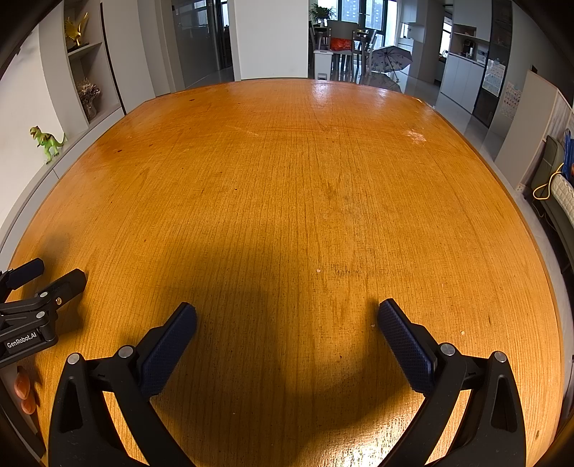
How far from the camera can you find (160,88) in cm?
181.8

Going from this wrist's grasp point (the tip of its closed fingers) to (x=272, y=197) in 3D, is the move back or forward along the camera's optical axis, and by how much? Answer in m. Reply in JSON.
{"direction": "forward", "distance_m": 0.035}

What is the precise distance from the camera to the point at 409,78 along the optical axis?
2.783 meters

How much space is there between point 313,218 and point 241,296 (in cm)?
7.1

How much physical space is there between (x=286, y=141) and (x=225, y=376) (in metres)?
0.214

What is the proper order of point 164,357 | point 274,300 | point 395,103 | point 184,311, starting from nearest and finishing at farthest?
point 164,357
point 184,311
point 274,300
point 395,103

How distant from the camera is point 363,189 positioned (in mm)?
171

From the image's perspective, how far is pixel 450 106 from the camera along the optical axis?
6.927 ft

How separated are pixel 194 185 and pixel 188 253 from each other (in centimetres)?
7.0

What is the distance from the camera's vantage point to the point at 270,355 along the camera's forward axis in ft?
0.323

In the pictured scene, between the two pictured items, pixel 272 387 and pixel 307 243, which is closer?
pixel 272 387

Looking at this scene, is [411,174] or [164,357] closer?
[164,357]

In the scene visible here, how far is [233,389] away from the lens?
0.088 m

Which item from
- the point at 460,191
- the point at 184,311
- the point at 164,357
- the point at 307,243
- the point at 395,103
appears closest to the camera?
the point at 164,357

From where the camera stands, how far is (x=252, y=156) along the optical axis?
200 mm

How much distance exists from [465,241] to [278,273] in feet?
0.520

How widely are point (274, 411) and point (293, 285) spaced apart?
0.070m

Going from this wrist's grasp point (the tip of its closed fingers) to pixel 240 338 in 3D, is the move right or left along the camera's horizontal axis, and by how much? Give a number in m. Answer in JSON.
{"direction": "left", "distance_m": 0.025}

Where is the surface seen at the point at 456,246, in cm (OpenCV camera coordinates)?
(13.6, 0.4, 14.0)

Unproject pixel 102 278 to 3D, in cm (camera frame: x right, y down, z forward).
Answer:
(-14.2, 2.9, 12.2)

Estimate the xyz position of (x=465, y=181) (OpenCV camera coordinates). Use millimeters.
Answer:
(210, -70, 192)

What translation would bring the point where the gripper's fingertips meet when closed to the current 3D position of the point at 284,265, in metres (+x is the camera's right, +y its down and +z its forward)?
(-0.003, -0.022, 0.001)

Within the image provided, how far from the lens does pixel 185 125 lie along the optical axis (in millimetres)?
263

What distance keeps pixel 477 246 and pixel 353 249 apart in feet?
0.410

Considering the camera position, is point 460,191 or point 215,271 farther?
point 460,191

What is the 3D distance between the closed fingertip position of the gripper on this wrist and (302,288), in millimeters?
15

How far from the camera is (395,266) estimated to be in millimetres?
129
